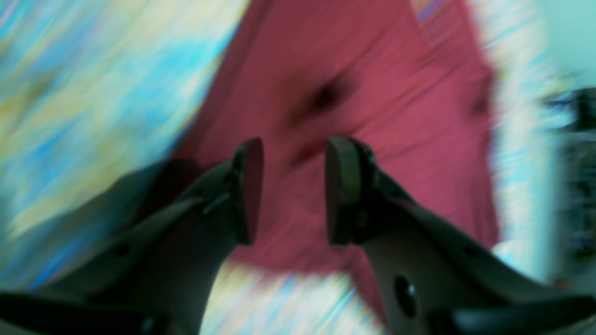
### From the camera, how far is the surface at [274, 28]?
Roughly 0.214 m.

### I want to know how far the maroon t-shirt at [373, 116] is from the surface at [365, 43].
Roughly 0.081 m.

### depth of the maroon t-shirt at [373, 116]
Roughly 0.290 m.

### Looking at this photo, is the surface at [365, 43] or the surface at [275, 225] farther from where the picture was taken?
The surface at [365, 43].

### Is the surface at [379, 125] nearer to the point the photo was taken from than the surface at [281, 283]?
No.

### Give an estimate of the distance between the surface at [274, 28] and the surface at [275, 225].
Roughly 0.168 m.

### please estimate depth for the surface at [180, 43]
Roughly 0.171 m.

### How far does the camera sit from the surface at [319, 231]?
Roughly 0.243 m.

